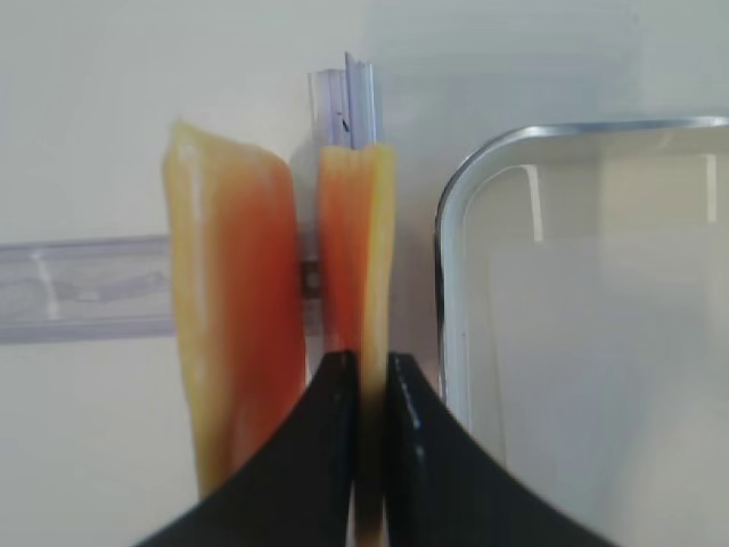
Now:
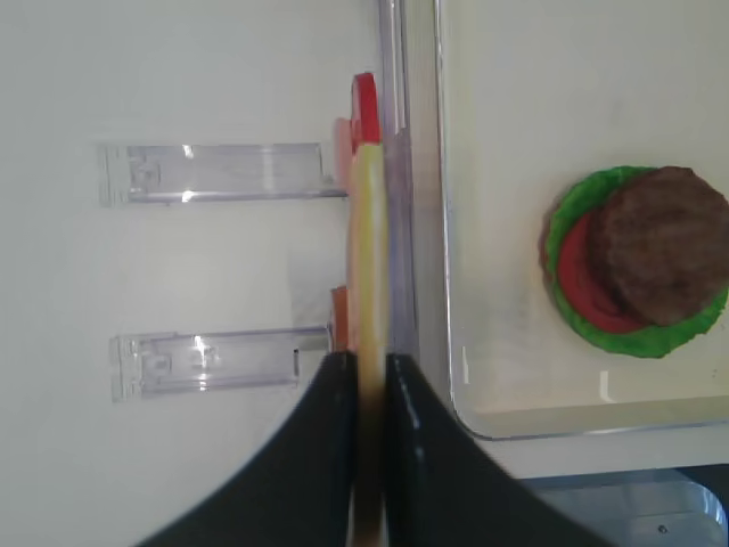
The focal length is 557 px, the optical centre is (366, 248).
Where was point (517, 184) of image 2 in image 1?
out of view
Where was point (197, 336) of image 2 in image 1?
out of view
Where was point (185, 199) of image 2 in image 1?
out of view
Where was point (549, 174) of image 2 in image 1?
out of view
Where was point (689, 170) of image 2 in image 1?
out of view
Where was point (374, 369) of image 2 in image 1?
moved
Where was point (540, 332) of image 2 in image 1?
out of view
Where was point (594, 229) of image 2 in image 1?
out of view
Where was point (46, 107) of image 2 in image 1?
out of view
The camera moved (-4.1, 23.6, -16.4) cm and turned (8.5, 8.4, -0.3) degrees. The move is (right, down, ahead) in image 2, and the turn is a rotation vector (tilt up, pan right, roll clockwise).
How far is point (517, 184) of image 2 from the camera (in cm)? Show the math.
Match in image 1: out of view, so can't triangulate
Depth by eye ~ 35.9 cm
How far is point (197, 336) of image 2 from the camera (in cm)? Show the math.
Match in image 1: out of view, so can't triangulate
Depth by eye ~ 33.9 cm
